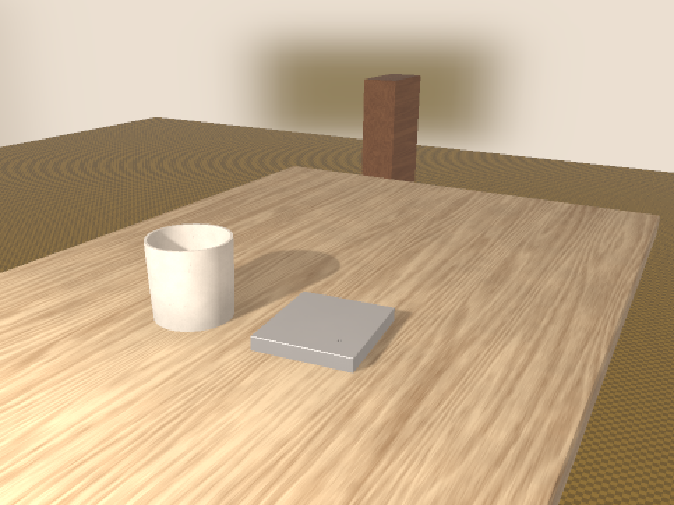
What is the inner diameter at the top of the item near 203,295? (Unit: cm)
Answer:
7.9
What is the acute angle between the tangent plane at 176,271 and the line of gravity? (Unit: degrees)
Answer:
1
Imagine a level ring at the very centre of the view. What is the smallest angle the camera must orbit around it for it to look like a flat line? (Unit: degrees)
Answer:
20
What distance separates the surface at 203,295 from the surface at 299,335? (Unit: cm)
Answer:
10.0
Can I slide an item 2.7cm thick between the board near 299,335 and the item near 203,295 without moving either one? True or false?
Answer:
True
